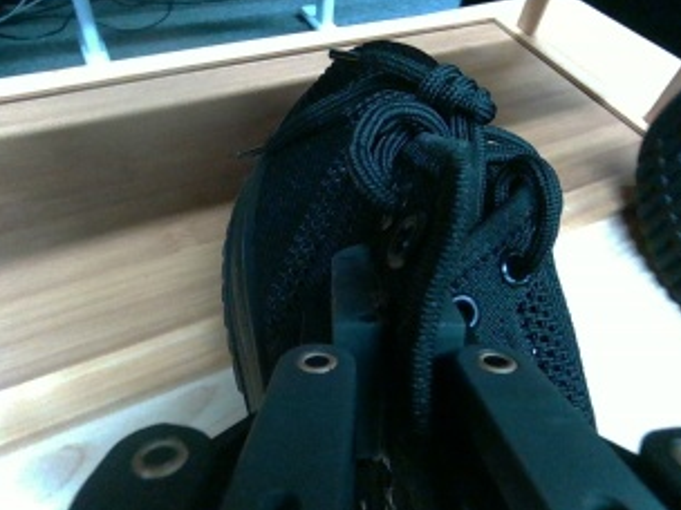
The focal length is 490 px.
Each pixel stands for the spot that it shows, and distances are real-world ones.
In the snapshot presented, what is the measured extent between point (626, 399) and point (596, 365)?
0.017m

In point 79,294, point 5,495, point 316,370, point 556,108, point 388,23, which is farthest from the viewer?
point 388,23

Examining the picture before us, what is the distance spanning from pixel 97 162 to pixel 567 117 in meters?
0.299

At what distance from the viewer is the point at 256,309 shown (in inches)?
5.22

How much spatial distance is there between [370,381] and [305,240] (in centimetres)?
5.1

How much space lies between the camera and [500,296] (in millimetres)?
108

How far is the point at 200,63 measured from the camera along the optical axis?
32.0 centimetres

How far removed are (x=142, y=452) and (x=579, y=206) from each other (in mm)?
270

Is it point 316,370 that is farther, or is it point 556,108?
point 556,108

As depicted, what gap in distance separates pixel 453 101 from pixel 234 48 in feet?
0.858

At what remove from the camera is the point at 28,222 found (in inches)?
8.80

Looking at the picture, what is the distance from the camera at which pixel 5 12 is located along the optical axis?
147.0 cm

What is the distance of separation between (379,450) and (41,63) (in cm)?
168.1

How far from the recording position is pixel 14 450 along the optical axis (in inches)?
6.62

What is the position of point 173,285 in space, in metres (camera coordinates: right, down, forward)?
(-0.074, 0.013, 0.214)

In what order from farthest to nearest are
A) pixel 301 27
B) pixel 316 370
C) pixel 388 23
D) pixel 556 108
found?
pixel 301 27 → pixel 388 23 → pixel 556 108 → pixel 316 370

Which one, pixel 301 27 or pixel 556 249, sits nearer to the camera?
pixel 556 249

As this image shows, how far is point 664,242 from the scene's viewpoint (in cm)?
25.1

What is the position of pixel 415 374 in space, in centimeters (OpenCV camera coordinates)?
(1.2, 1.9, 7.7)

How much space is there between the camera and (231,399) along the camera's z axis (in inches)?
7.49

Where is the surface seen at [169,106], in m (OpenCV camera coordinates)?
(-0.104, -0.090, 0.290)

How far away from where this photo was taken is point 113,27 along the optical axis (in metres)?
1.511

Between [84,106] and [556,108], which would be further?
[556,108]
